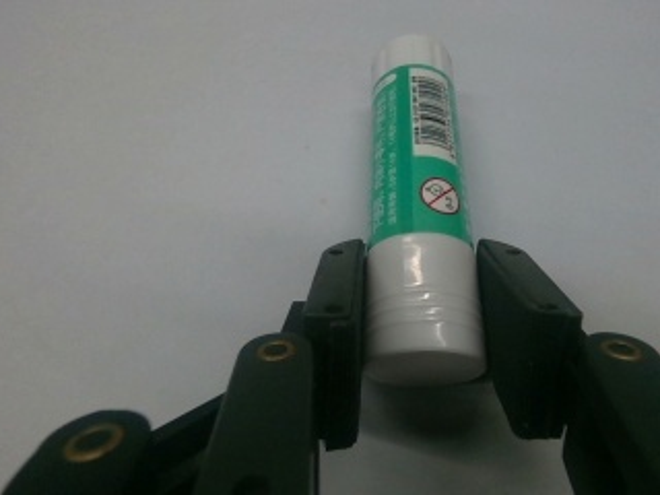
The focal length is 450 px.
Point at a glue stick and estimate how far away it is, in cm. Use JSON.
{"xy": [423, 335], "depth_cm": 7.7}
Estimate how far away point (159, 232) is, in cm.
12.4
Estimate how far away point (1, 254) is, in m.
0.119
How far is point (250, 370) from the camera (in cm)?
6.1
